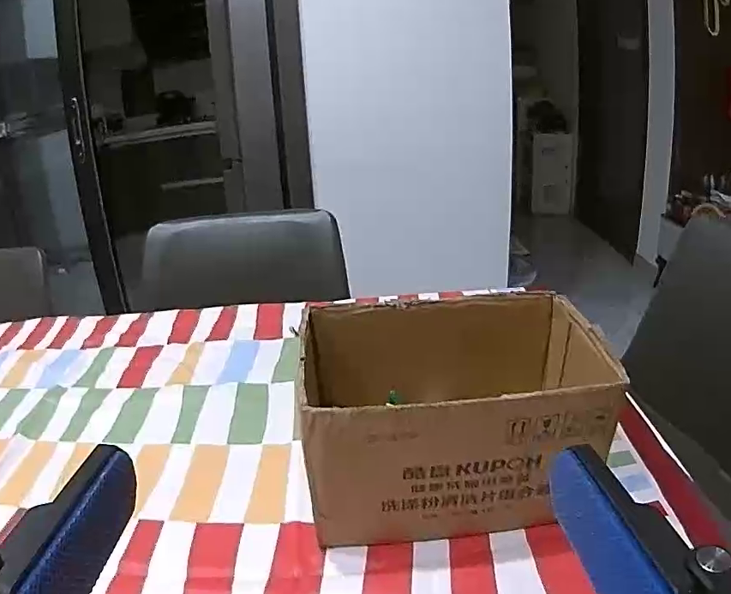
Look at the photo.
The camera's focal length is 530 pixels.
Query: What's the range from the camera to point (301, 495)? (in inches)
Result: 17.6 inches
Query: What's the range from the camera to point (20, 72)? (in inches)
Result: 54.1 inches
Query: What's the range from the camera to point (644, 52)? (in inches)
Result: 91.5 inches
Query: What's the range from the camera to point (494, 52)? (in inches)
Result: 53.0 inches
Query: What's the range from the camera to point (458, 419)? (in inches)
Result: 13.0 inches
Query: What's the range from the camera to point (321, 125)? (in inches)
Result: 55.9 inches
